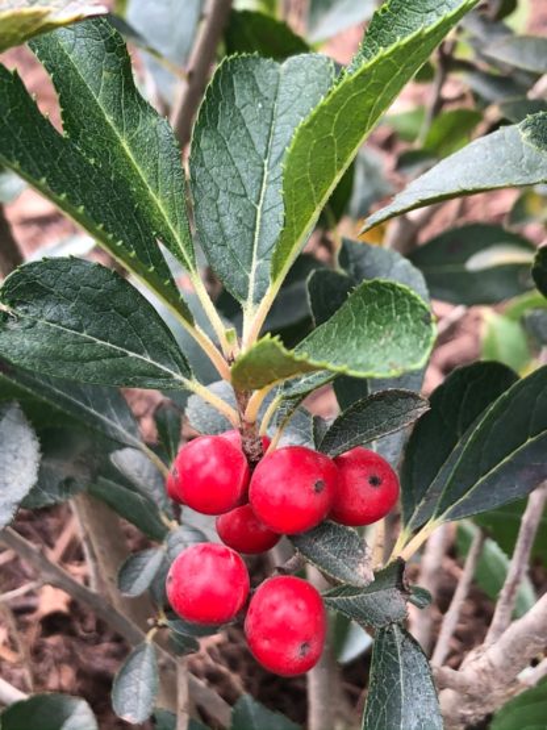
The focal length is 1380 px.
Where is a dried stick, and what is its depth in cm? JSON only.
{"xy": [458, 601], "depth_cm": 18.8}
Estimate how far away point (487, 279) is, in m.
0.242
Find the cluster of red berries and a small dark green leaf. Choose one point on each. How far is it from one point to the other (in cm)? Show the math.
Cluster of red berries: pixel (259, 529), depth ≈ 13.8 cm
Small dark green leaf: pixel (447, 425), depth ≈ 16.7 cm
Offset across the image ≈ 2.4 cm
Depth offset = 16.7 - 13.8 = 2.9 cm
Straight-line distance = √(offset across the image² + depth offset²) = √(2.4² + 2.9²) = 3.8 cm
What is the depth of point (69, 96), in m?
0.136
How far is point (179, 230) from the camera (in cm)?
14.0
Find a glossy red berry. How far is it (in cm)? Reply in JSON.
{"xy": [285, 625], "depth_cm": 13.3}
